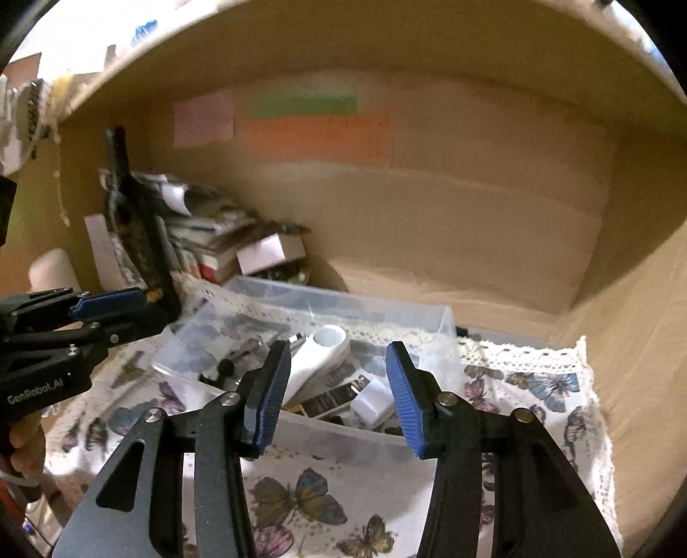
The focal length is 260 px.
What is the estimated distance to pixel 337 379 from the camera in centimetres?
27.2

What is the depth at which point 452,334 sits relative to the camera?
0.228 metres

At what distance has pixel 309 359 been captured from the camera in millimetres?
256

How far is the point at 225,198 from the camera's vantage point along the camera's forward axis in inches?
15.09

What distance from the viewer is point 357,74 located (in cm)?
24.6

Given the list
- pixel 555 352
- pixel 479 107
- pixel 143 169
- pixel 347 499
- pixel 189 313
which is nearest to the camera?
pixel 347 499

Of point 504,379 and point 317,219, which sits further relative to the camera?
point 317,219

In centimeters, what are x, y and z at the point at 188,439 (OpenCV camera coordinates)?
(-4.4, 4.6, 6.0)

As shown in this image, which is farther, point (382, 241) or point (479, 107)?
point (382, 241)

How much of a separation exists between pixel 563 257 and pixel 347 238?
0.317m

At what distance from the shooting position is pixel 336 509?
0.153 meters

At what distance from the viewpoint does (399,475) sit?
17.9 cm

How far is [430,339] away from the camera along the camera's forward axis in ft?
0.996

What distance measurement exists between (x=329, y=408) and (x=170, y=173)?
482 millimetres

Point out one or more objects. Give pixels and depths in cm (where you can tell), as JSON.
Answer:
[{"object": "clear bin", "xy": [430, 317]}, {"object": "white tube", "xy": [317, 356], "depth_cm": 25.8}]

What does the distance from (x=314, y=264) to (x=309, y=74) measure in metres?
0.278

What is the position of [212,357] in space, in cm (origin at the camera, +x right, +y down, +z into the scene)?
(-14.7, 8.6, 28.3)

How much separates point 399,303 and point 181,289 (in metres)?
0.307
